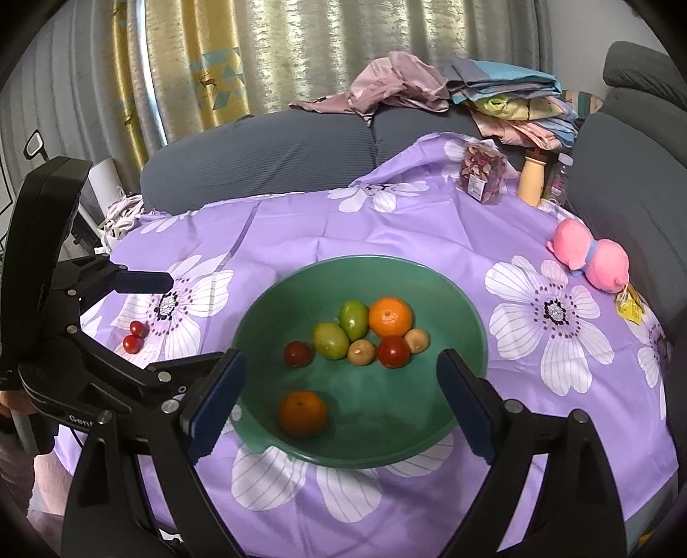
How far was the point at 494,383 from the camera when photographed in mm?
221

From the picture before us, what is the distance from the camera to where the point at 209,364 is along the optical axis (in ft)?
0.413

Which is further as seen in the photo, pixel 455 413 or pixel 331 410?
pixel 331 410

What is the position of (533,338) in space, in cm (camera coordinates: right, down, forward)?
(23.0, 7.0, 25.6)

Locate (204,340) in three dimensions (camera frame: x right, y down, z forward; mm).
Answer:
(-176, 74, 292)

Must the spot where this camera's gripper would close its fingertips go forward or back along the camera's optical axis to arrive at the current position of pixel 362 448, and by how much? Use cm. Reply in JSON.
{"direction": "forward", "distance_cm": 6.0}

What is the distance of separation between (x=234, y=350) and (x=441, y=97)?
0.664 meters

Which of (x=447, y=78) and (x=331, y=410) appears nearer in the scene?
(x=331, y=410)

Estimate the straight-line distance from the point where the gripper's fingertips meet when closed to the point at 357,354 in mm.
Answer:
121

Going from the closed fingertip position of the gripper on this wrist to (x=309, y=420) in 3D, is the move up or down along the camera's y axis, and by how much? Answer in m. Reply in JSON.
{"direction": "down", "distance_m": 0.074}

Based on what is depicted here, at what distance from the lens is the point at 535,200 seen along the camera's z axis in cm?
50.9

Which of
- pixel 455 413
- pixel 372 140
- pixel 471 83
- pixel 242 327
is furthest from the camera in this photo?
pixel 372 140

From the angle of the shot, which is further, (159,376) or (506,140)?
(506,140)

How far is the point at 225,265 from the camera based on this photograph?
14.90 inches

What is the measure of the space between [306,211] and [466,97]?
477 millimetres

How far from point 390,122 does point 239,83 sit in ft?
2.483

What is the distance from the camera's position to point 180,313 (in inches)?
12.93

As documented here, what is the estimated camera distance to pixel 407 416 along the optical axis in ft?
0.682

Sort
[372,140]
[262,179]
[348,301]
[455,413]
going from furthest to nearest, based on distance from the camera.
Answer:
[262,179], [372,140], [348,301], [455,413]

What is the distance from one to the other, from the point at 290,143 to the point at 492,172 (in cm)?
48.5

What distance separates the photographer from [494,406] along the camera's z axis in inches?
2.74

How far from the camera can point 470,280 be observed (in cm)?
32.6

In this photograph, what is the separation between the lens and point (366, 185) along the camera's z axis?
581 mm

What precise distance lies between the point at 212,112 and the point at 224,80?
0.495ft

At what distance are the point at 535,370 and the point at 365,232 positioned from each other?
32.1cm

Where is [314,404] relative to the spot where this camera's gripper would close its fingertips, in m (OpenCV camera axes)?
(-0.026, 0.064, 0.068)

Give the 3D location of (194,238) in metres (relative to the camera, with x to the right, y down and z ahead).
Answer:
(-0.324, -0.092, 0.497)
